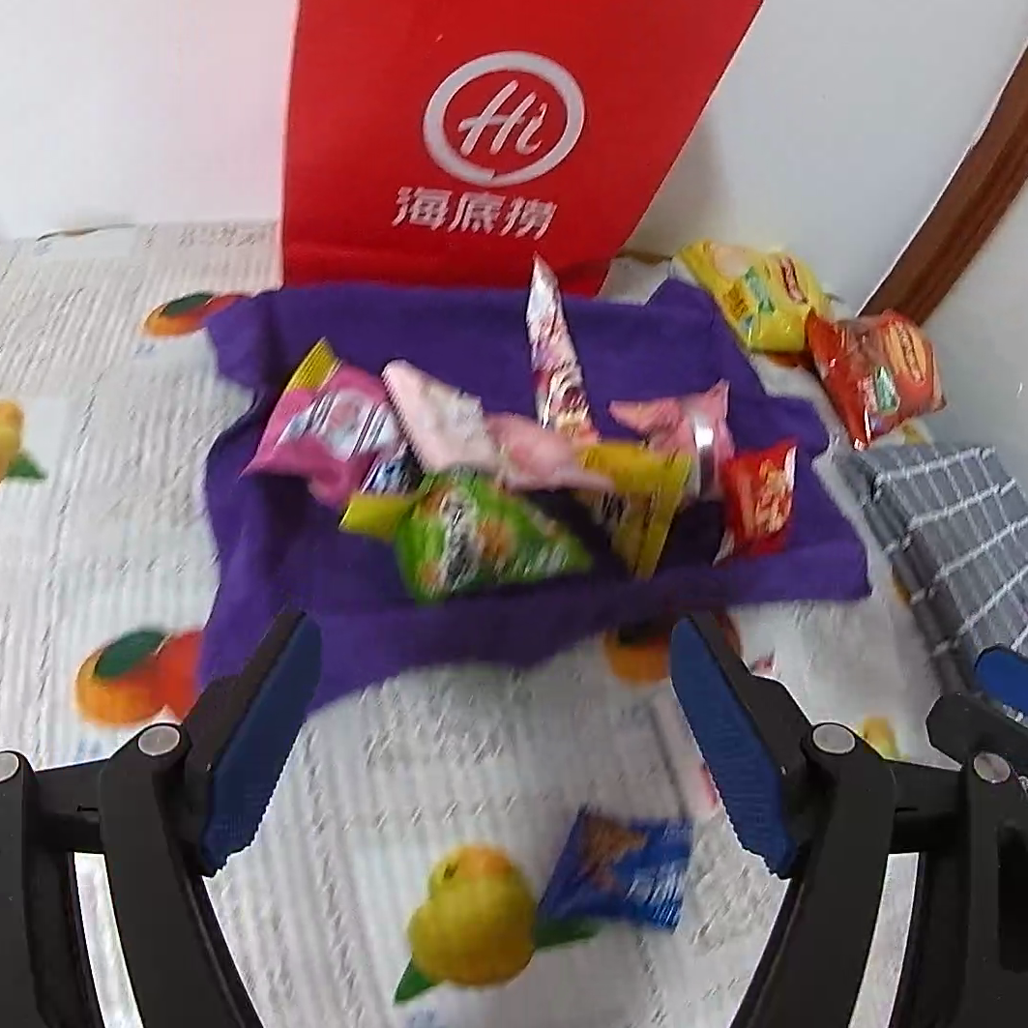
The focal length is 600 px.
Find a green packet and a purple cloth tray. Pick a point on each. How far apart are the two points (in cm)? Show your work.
Green packet: pixel (467, 538), depth ≈ 24.6 cm
Purple cloth tray: pixel (284, 551), depth ≈ 23.4 cm
Difference in the image plane ≈ 7.6 cm
Depth difference = 24.6 − 23.4 = 1.2 cm
Straight-line distance = √(difference in the image plane² + depth difference²) = √(7.6² + 1.2²) = 7.7 cm
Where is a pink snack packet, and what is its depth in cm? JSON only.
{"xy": [333, 425], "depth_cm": 23.2}
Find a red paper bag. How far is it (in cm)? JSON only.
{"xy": [505, 71], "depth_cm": 24.4}
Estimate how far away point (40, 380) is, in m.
0.28
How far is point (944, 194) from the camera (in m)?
0.50
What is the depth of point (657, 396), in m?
0.39
